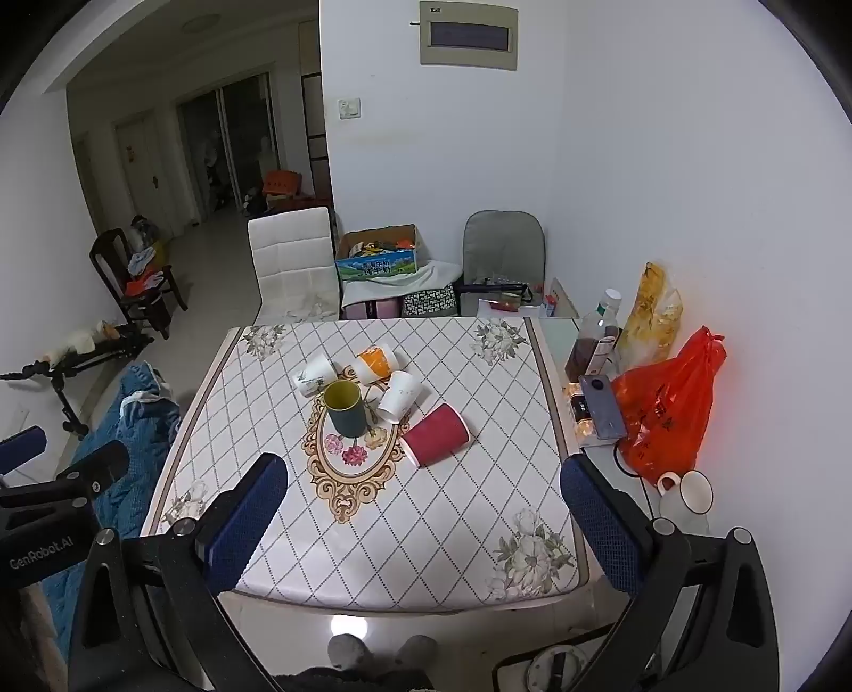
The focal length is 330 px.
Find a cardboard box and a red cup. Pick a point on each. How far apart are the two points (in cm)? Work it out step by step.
Cardboard box: pixel (403, 260), depth ≈ 130.5 cm
Red cup: pixel (442, 433), depth ≈ 56.0 cm
Difference across the image ≈ 55.1 cm
Depth difference = 130.5 − 56.0 = 74.5 cm
Distance = √(difference across the image² + depth difference²) = √(55.1² + 74.5²) = 92.7 cm
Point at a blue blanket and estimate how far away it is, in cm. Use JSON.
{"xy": [146, 428], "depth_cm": 83.8}
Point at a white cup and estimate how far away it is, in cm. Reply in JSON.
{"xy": [318, 373], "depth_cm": 67.8}
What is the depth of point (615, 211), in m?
0.80
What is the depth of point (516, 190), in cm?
128.0
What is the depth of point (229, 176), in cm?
370.4
